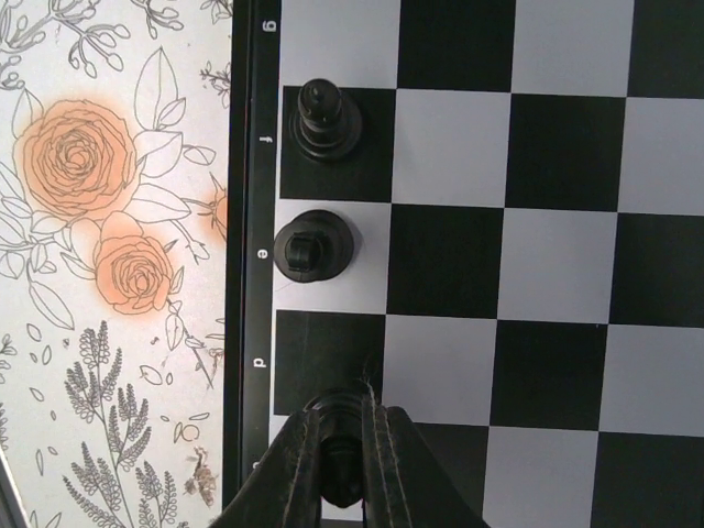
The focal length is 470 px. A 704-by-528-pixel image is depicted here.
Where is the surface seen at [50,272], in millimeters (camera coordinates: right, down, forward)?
(-101, 3, 154)

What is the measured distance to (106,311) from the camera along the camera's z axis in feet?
0.506

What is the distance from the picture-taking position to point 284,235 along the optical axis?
0.431 feet

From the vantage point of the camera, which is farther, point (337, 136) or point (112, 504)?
point (112, 504)

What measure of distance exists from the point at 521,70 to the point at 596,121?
0.025m

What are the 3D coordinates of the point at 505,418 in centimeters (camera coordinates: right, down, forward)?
(4.5, 4.5, 13.9)

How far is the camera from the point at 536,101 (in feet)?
0.432

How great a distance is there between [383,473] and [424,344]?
0.075m

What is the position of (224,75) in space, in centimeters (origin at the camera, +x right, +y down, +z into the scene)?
(-4.0, -6.0, 14.9)

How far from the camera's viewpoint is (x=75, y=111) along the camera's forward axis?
150 mm

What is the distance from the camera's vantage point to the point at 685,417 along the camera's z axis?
0.138 metres

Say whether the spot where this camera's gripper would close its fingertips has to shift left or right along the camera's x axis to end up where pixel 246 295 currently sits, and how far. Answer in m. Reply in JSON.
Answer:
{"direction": "left", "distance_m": 0.030}

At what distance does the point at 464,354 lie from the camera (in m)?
0.137

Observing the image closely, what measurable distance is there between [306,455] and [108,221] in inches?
4.68

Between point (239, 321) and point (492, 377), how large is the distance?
76 mm

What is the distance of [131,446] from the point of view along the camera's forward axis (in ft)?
0.517

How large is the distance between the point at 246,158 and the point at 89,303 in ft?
0.244

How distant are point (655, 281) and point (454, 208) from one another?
6.0 centimetres

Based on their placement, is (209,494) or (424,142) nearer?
(424,142)

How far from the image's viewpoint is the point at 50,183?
0.497ft

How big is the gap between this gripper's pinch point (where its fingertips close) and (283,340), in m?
0.049

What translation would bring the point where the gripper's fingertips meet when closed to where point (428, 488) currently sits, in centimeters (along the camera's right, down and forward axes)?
(1.0, -0.7, -3.6)

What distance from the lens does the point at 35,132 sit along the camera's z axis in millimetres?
150

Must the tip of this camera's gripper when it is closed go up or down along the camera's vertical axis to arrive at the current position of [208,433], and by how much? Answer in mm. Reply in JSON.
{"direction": "down", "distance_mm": 22}

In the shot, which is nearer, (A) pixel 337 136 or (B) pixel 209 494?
(A) pixel 337 136
